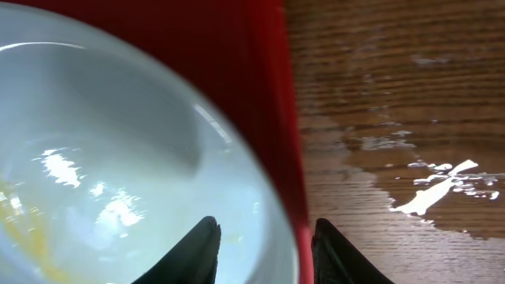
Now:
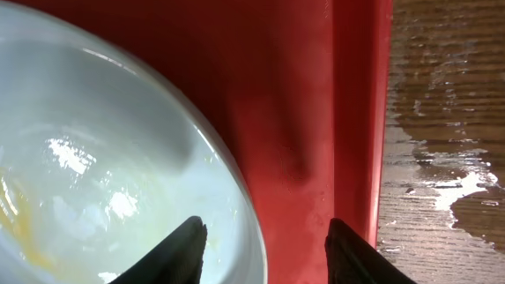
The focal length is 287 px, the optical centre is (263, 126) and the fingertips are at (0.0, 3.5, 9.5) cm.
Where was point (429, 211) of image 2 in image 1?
[368, 195]
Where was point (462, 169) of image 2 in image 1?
[391, 152]
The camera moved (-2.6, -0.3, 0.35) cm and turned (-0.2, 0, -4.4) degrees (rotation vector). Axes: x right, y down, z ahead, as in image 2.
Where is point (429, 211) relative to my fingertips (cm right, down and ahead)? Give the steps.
Same point in image 1: (368, 195)
Lens distortion: small
Without the rotation = (368, 195) rotated by (0.2, 0, 4.4) degrees = (362, 202)
Parallax in x = 362 - 429 = -67 px
Pixels from centre = 362 - 263 = 99 px
Depth = (focal length * move right - pixels from centre * move ahead) / parallax = (287 * (-2.6) - 99 * 0.35) / (-67) = (-746.2 - 34.65) / (-67) = -780.85 / (-67) = 11.7 cm
Right of the camera = (x - centre x) * depth / focal length = (429 - 263) * 11.7 / 287 = 6.8 cm
Down from the camera = (y - centre y) * depth / focal length = (211 - 126) * 11.7 / 287 = 3.5 cm
From the fingertips = (right, down, depth) - fingertips = (6.8, 3.5, 11.7) - (0.0, 3.5, 9.5) = (6.8, 0.0, 2.2) cm
Would closing now pinch that exact spot? no
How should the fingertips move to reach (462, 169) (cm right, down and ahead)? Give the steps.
Same point in image 1: (391, 152)
Lens distortion: small
Without the rotation = (391, 152) rotated by (0.2, 0, 4.4) degrees = (389, 161)
Parallax in x = 389 - 462 = -73 px
Pixels from centre = 389 - 263 = 126 px
Depth = (focal length * move right - pixels from centre * move ahead) / parallax = (287 * (-2.6) - 126 * 0.35) / (-73) = (-746.2 - 44.1) / (-73) = -790.3 / (-73) = 10.8 cm
Right of the camera = (x - centre x) * depth / focal length = (462 - 263) * 10.8 / 287 = 7.5 cm
Down from the camera = (y - centre y) * depth / focal length = (169 - 126) * 10.8 / 287 = 1.6 cm
From the fingertips = (right, down, depth) - fingertips = (7.5, 1.6, 10.8) - (0.0, 3.5, 9.5) = (7.5, -1.9, 1.3) cm
Would closing now pinch that exact spot? no
